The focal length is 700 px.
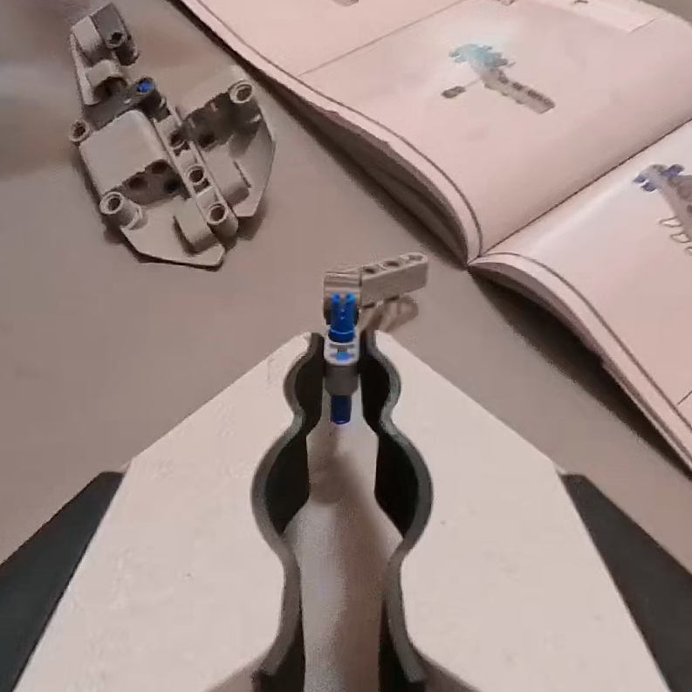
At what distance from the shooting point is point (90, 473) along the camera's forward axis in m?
0.171

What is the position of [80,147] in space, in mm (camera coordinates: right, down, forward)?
(-81, -59, 217)

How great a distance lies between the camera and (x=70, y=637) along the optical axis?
0.070 m

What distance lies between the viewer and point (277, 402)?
10.8 cm

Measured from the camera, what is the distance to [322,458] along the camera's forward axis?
0.581 feet

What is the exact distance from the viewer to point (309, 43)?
259 millimetres

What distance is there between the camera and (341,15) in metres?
0.269

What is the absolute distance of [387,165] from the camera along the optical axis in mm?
219

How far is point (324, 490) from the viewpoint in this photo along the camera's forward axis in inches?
6.80

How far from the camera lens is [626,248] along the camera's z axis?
196 millimetres
